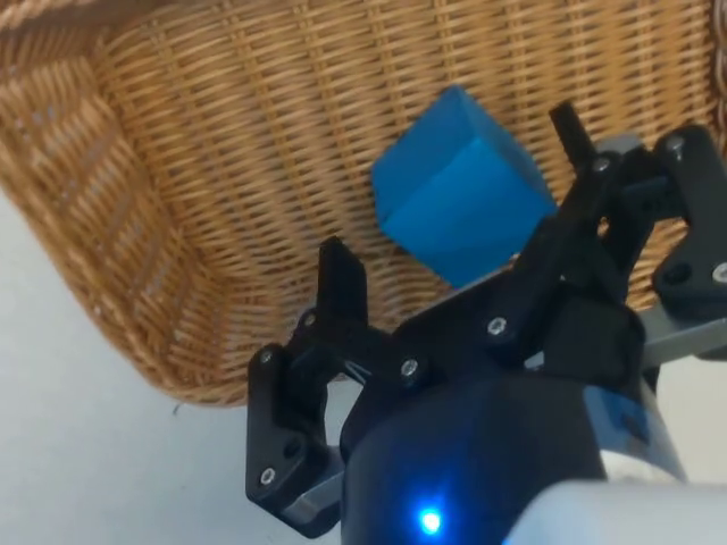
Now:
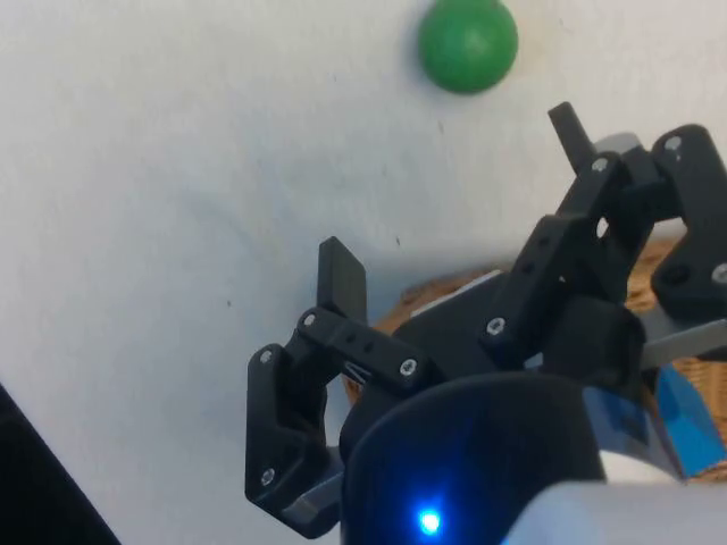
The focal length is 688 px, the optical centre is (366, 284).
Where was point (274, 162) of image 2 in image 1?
out of view
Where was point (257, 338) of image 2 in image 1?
out of view
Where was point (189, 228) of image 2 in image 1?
out of view
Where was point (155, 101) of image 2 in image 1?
out of view
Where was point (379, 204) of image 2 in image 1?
out of view
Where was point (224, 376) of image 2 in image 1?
out of view
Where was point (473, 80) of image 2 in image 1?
out of view
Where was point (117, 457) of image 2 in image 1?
out of view
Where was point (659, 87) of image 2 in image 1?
out of view
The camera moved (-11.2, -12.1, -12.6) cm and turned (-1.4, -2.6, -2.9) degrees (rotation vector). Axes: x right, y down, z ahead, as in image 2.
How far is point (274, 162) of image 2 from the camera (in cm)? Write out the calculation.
Match in image 1: out of view, so can't triangulate
Depth ~ 36.6 cm
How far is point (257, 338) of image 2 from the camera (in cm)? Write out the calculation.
Match in image 1: out of view, so can't triangulate
Depth ~ 43.5 cm
